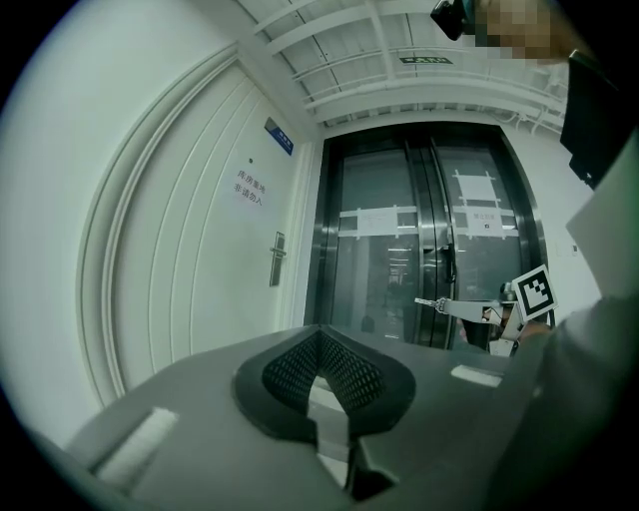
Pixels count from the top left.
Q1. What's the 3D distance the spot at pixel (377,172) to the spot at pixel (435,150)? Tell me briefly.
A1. 575 millimetres

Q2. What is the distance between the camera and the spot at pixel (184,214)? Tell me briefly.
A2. Looks like 432 millimetres.

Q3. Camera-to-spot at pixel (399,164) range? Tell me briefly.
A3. Approximately 1164 millimetres.

